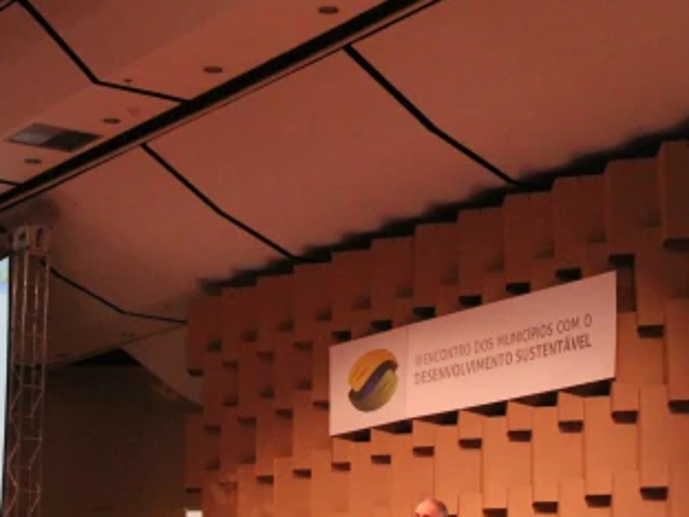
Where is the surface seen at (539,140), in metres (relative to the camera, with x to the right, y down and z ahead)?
(0.99, -0.60, 8.68)

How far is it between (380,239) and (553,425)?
6.33ft

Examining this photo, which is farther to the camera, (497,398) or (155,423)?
(155,423)

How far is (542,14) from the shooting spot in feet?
25.5

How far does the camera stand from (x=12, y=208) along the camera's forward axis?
11421 mm

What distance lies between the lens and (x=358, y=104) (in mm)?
8967

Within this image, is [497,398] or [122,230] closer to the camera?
[497,398]

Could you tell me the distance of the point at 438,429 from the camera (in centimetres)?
942

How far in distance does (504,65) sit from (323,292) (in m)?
2.78

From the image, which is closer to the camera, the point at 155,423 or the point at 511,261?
the point at 511,261

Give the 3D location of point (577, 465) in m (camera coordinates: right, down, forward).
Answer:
(1.16, 1.03, 8.49)

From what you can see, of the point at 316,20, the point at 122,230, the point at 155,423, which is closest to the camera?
the point at 316,20

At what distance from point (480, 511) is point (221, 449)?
8.90 feet

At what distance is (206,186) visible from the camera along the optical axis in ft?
33.9

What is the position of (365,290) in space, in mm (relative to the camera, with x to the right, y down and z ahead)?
(126, 191, 10261)

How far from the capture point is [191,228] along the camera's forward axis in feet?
35.6

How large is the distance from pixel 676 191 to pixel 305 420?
3.30 m

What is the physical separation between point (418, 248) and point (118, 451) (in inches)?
227

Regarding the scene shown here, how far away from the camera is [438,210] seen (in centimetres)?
978

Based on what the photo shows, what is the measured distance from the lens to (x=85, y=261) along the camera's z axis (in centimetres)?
1190

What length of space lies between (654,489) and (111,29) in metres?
3.49

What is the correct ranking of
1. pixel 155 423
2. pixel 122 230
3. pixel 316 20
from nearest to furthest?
pixel 316 20 → pixel 122 230 → pixel 155 423

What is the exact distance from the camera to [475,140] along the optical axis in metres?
8.86
